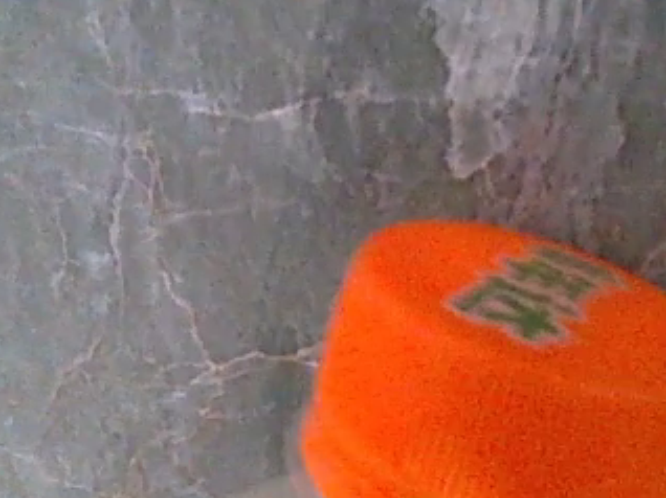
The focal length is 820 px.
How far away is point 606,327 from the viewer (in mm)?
66

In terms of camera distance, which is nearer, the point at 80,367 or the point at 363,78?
the point at 363,78

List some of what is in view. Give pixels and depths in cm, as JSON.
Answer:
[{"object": "orange-capped bottle", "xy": [503, 404], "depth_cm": 6.0}]

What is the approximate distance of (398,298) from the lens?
2.67 inches

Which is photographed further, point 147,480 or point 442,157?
point 147,480

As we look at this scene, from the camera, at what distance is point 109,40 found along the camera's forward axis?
0.299 feet

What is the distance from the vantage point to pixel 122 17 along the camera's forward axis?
0.089 metres

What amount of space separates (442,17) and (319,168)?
0.066 ft

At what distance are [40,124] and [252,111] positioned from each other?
0.092 feet

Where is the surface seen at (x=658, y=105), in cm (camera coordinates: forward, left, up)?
(6.8, -2.8, 1.2)

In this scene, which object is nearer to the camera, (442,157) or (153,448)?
(442,157)

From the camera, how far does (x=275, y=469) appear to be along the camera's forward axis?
0.104 m

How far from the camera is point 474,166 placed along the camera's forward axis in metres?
0.078

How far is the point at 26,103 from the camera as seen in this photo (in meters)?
0.099

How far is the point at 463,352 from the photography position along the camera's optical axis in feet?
0.202

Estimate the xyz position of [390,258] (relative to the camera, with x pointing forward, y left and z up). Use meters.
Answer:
(0.074, -0.005, -0.001)

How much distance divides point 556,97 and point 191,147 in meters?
0.040

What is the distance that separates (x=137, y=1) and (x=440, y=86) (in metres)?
0.033
